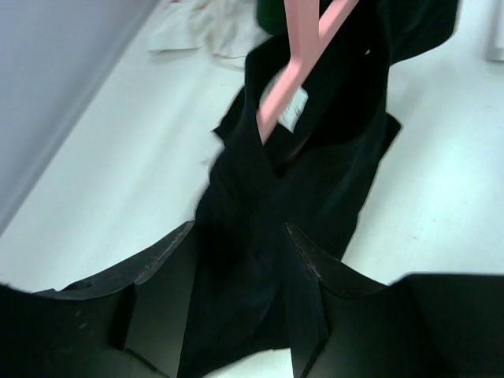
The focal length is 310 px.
How far must you still advance to be level with the fabric at 260,190 (mm)? Roughly is fine.
approximately 19 mm
Quick one: lateral offset from the jaws to the fabric at 260,190 (mm)? Roughly is fine.
11 mm right
